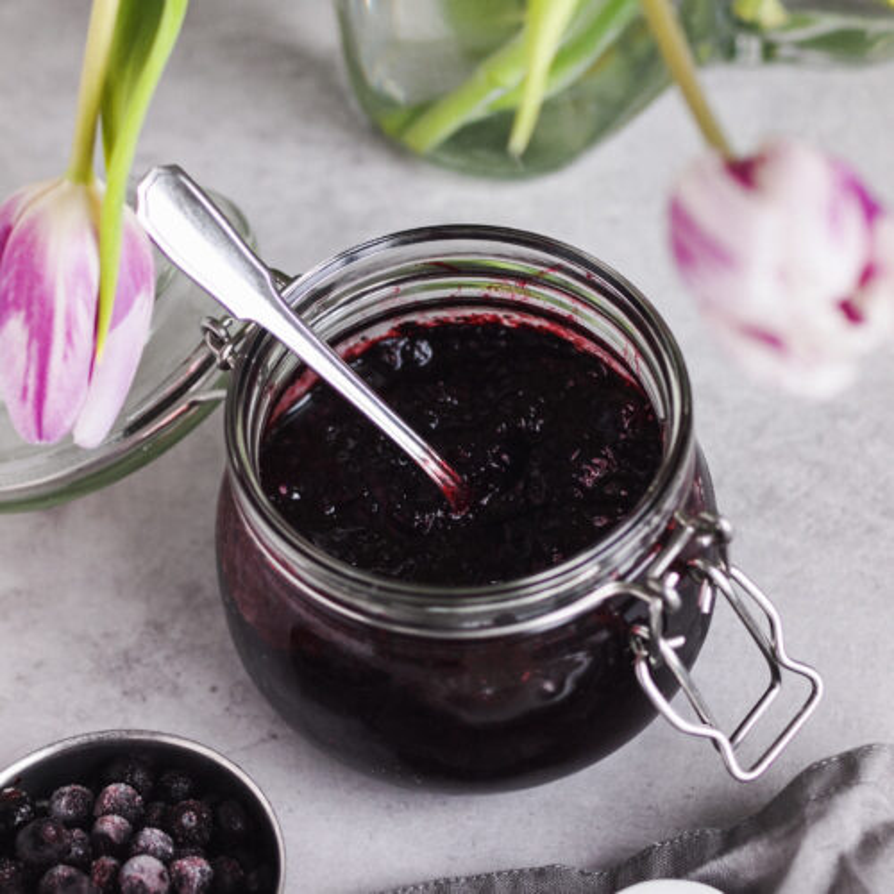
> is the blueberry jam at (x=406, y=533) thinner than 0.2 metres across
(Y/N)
Y
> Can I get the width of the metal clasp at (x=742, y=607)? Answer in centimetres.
Around 3.1 centimetres, I'd say.
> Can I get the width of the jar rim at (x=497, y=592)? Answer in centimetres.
I'd estimate 9.2 centimetres.
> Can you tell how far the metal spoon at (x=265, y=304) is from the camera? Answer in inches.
It's about 16.6 inches away.
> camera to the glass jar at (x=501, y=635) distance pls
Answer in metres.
Looks like 0.408 metres.
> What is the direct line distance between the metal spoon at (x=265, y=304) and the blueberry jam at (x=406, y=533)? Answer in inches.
2.3 inches or so.
